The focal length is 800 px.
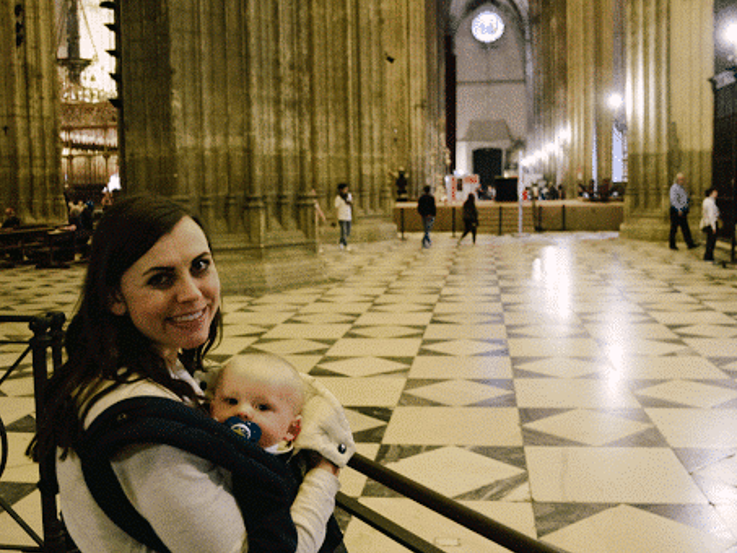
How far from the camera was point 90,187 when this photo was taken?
34254 mm

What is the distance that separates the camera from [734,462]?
4.01m

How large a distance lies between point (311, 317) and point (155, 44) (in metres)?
4.63

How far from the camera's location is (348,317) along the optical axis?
29.1ft

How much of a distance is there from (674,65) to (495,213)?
935 centimetres

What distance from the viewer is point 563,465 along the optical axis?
401cm

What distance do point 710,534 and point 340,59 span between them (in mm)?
17239

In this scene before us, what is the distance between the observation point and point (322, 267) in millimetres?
12677

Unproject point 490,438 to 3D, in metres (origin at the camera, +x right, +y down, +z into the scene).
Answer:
(0.68, 0.90, 4.47)

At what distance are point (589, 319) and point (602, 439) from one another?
4.21 metres

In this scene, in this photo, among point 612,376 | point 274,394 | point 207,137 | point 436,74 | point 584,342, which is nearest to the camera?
point 274,394

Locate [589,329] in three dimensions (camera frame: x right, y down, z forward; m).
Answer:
(2.17, 0.52, 7.88)

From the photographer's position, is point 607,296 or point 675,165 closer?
point 607,296

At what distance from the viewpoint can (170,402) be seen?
4.14 feet

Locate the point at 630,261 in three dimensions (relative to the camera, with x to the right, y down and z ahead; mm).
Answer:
(4930, -292, 15103)

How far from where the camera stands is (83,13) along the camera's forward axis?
3471 centimetres

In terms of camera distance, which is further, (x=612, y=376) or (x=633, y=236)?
(x=633, y=236)

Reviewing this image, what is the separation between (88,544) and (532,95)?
2595 inches

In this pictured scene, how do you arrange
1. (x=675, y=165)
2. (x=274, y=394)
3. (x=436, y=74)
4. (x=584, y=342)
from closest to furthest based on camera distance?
(x=274, y=394), (x=584, y=342), (x=675, y=165), (x=436, y=74)

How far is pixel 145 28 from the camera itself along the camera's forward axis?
10850 millimetres

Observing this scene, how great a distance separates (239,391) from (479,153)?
70.5 metres

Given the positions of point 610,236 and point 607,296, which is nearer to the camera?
point 607,296

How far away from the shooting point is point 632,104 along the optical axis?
2007 cm
